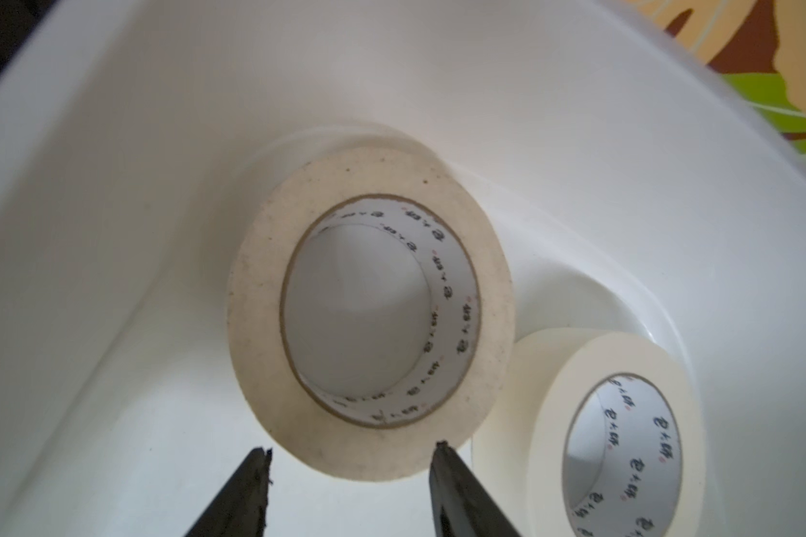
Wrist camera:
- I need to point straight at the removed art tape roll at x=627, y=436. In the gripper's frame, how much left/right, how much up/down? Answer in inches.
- right 6.1 inches, down 2.7 inches
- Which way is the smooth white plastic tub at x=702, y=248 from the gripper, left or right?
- right
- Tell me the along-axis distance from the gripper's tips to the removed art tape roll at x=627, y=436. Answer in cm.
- approximately 6.5 centimetres
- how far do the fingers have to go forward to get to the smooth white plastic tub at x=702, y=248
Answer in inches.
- approximately 3.1 inches
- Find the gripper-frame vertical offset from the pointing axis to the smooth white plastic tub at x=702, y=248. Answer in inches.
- up 1.4 inches
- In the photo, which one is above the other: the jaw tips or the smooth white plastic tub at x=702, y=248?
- the smooth white plastic tub at x=702, y=248
